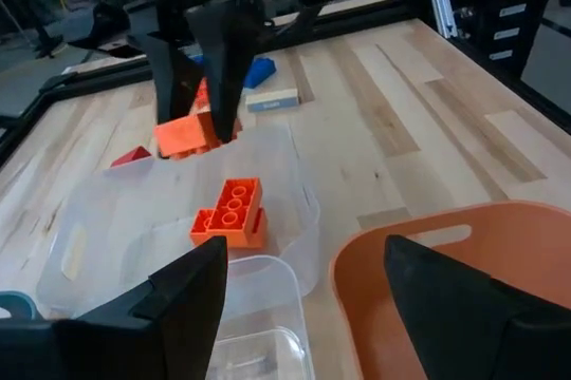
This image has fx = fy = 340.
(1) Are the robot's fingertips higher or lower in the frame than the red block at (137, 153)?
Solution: lower
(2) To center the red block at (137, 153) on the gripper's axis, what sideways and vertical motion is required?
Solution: 18 centimetres to the left, 5 centimetres down
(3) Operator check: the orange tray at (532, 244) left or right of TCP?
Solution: right
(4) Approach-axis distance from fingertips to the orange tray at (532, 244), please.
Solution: 9 centimetres
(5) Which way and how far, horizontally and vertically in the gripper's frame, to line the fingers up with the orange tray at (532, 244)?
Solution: 15 centimetres to the right, 4 centimetres down
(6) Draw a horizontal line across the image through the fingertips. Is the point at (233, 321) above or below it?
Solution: below
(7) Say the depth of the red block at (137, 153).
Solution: 43 centimetres
